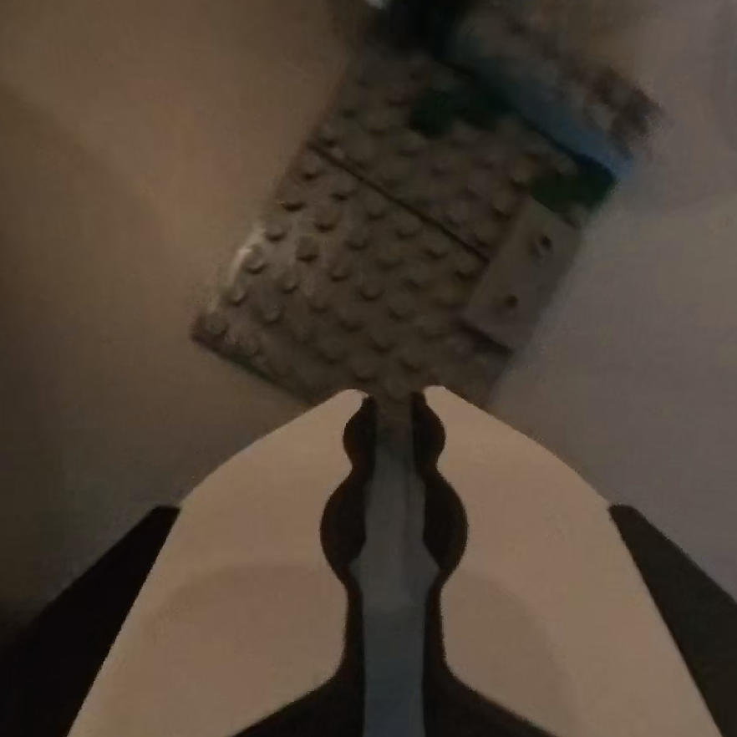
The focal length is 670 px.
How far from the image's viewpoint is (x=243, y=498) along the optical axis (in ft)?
0.317

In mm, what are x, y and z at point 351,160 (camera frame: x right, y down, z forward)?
(-3, -45, 157)

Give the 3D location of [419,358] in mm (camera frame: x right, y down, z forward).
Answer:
(12, -1, 154)

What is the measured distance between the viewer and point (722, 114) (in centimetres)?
17.3

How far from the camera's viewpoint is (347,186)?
15.7 centimetres

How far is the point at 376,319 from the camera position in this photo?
0.154 metres

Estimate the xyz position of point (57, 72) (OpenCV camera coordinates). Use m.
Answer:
(-0.064, -0.061, 0.151)

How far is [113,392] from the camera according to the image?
14.5 cm

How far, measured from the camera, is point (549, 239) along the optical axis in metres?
0.158

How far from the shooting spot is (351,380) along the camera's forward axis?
15.2 centimetres

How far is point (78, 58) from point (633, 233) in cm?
13.0

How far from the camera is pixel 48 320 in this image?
14.5 centimetres

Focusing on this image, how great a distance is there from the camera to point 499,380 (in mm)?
157
